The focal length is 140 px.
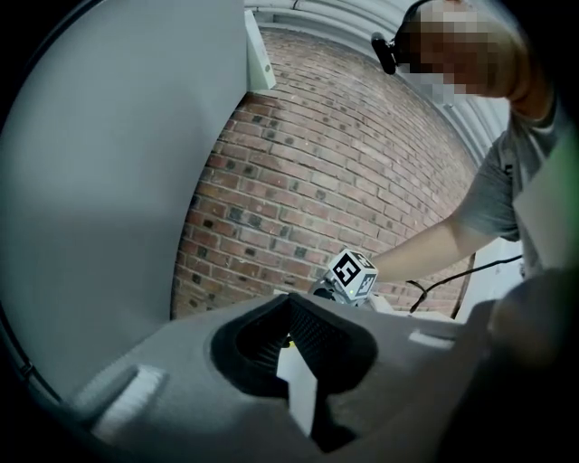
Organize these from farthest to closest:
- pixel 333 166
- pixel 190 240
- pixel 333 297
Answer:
1. pixel 333 166
2. pixel 190 240
3. pixel 333 297

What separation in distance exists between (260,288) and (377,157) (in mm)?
786

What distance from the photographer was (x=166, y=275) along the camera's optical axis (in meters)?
0.35

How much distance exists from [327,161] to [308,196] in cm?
17.8

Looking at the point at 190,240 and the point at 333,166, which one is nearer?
the point at 190,240

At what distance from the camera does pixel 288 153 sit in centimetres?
49.7

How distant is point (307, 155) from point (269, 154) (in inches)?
5.96

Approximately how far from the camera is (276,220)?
1.655 feet

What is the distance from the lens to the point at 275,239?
0.51m

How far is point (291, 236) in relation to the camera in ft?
1.68

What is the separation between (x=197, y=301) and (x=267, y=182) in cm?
57.3

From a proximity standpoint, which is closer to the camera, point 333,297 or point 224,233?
point 333,297

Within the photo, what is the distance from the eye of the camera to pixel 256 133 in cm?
47.9

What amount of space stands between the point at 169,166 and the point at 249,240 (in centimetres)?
34.3

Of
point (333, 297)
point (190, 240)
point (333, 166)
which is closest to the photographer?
point (333, 297)

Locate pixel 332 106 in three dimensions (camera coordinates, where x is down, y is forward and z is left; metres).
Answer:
(-0.602, 0.507, -0.210)

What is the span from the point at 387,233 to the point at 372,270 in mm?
443

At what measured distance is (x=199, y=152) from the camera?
1.128 ft

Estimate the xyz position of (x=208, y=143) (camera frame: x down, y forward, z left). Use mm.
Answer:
(-288, 366, 265)

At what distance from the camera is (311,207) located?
0.52m

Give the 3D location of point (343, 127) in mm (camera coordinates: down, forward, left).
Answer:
(-478, 516, -251)

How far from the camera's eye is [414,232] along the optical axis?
57.8cm

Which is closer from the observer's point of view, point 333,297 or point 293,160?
point 333,297
